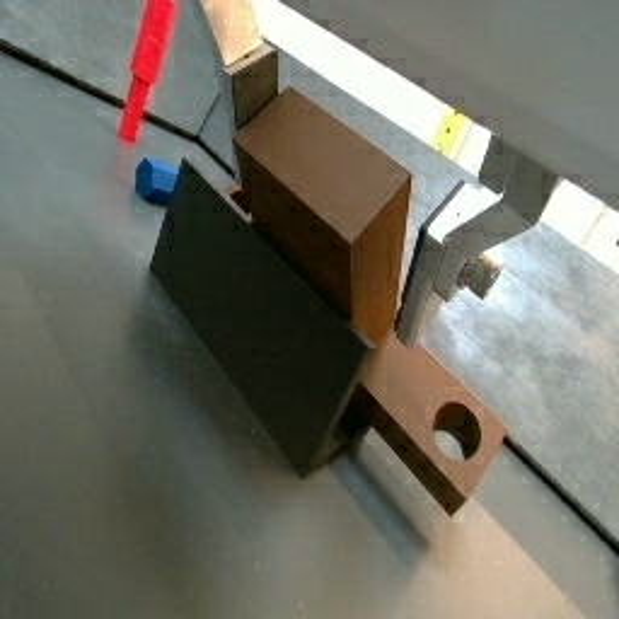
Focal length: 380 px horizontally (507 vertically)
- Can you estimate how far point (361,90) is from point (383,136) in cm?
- 16.0 cm
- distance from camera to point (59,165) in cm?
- 23.1 cm
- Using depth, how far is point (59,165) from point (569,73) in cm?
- 25.9 cm
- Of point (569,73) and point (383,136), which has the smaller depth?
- point (569,73)
